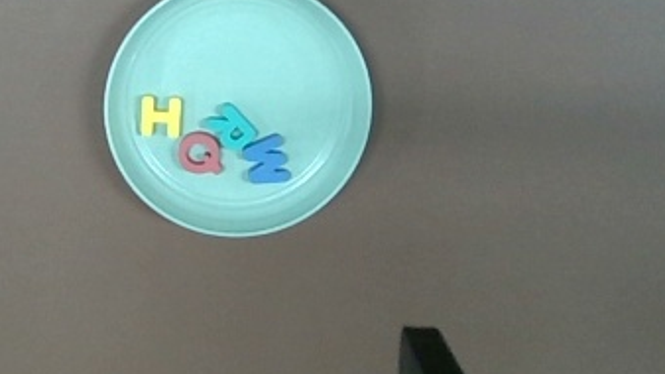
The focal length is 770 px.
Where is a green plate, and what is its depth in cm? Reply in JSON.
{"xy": [250, 44], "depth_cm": 58.0}
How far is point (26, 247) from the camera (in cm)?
60.6
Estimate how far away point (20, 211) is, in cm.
59.9
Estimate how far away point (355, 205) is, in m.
0.617
